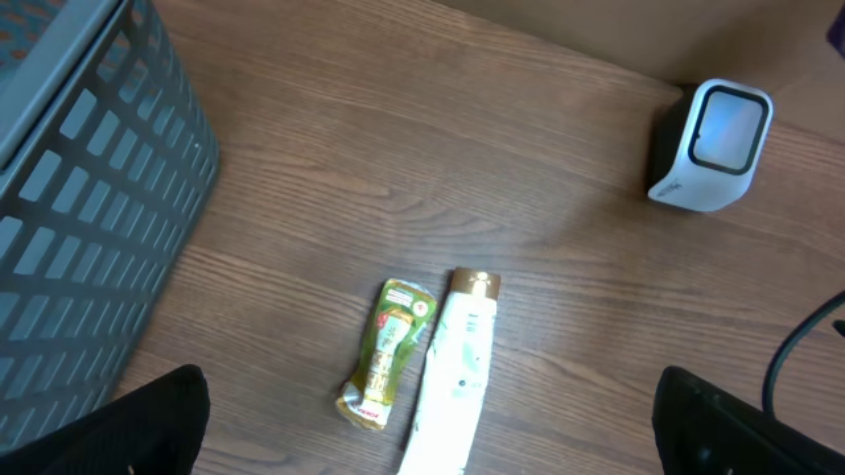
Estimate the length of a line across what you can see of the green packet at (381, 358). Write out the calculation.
Actual span ~ 13.7 cm
Opposite edges: (353, 424), (415, 284)
Apparent span = sqrt((415 - 353)**2 + (424 - 284)**2) = 153 px
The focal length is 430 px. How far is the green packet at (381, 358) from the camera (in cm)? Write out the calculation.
Distance from the camera = focal length * actual span / apparent span = 430 * 13.7 / 153 = 38.5 cm
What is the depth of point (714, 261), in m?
0.50
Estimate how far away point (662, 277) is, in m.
0.49
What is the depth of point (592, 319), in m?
0.47
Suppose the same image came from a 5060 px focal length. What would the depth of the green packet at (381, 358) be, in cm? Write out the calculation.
Distance from the camera = focal length * actual span / apparent span = 5060 * 13.7 / 153 = 453.1 cm
